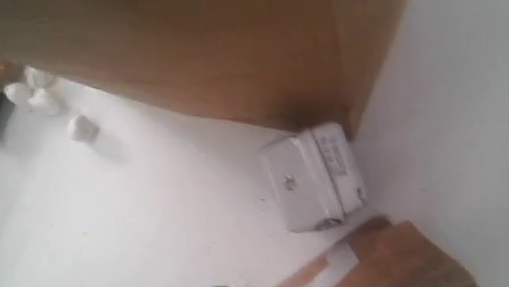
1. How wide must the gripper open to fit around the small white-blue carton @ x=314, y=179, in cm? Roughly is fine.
4 centimeters
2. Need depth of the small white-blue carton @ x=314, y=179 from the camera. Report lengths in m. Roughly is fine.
0.24 meters
